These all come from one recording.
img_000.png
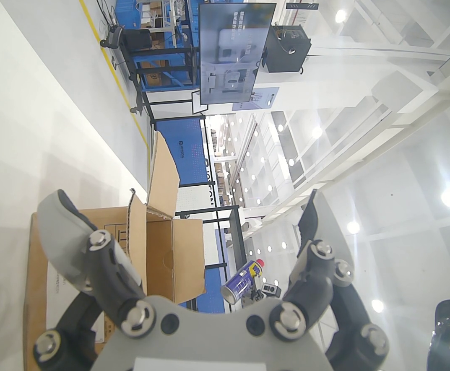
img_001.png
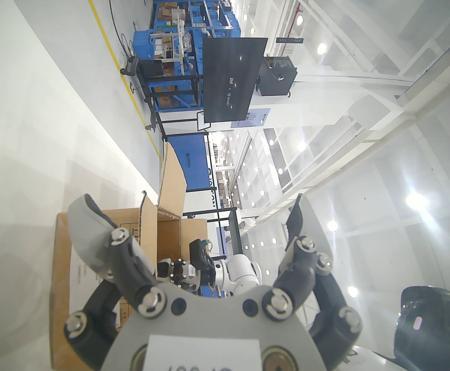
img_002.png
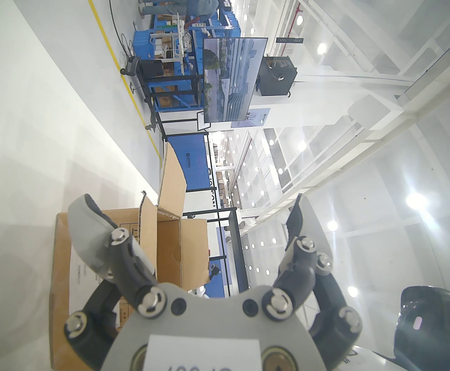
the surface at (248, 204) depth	6.43 m.
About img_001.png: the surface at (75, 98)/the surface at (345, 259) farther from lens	The surface at (345, 259).
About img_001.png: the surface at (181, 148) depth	3.78 m.
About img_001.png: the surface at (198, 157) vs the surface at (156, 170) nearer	The surface at (156, 170).
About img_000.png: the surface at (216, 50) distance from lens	2.38 m.
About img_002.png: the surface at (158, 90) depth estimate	2.71 m.
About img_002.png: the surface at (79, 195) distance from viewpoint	0.29 m.
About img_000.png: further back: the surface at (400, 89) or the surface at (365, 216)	The surface at (365, 216).
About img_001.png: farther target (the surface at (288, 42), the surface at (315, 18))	The surface at (315, 18).
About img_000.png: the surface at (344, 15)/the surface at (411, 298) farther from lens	The surface at (411, 298).
